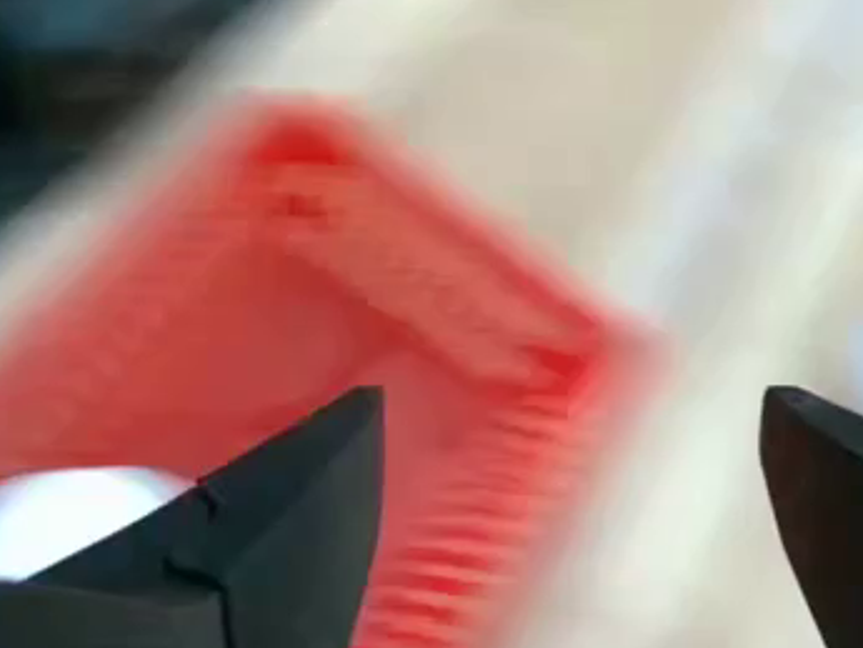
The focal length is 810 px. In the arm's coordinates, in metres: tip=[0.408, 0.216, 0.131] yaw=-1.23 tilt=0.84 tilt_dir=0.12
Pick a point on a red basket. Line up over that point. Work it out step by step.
Red basket: at (296, 278)
Going straight down, the gripper lands at: (413, 546)
Gap right in the picture ≈ -0.040 m
Gap up in the picture ≈ 0.075 m
Picture right, in the arm's axes = (cos(yaw), sin(yaw)) = (cos(-1.23), sin(-1.23)) = (0.334, -0.942)
Picture up, in the arm's axes = (-sin(yaw), cos(yaw)) = (0.942, 0.334)
Move = gap right × picture right + gap up × picture up = -0.040 × (0.334, -0.942) + 0.075 × (0.942, 0.334) = (0.057, 0.063) m
Target = tip + move = (0.408, 0.216) + (0.057, 0.063) = (0.465, 0.279) m
Distance to move = √(0.057² + 0.063²) = 0.085 m
Lined up before the move (within 0.02 m)? 0.085 ≥ 0.02, so no
